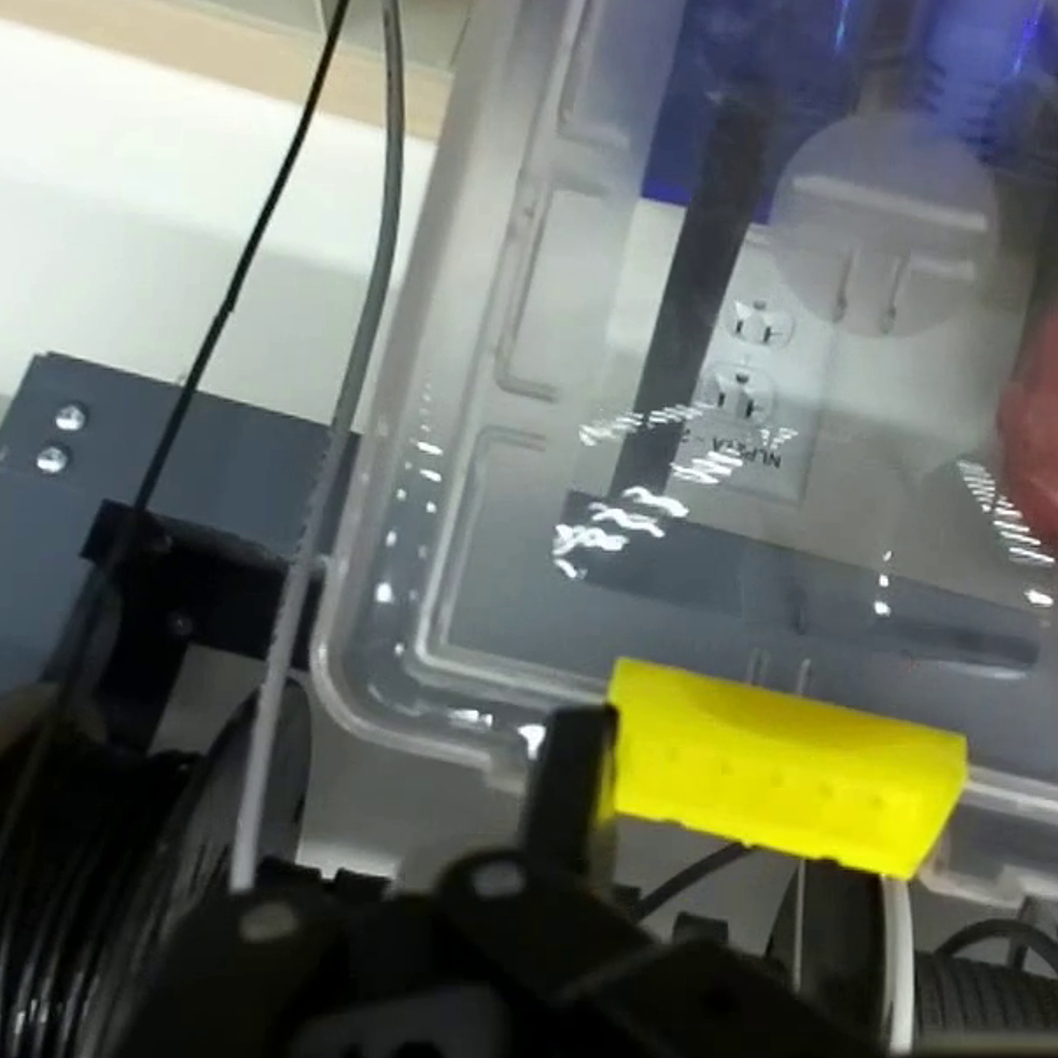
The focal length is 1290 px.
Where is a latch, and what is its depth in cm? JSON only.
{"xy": [788, 767], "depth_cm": 18.0}
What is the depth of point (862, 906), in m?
0.31
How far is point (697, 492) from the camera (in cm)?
20.0
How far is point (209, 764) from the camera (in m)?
0.29
